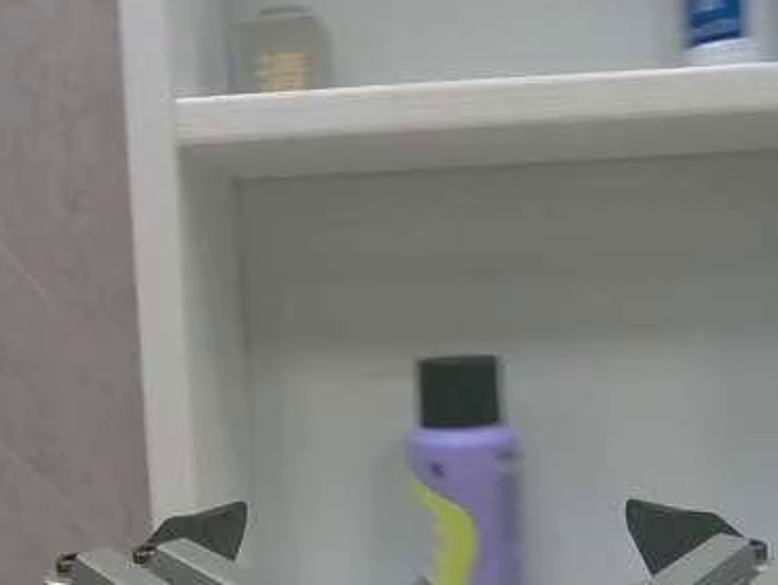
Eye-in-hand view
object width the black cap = 1.2 inches
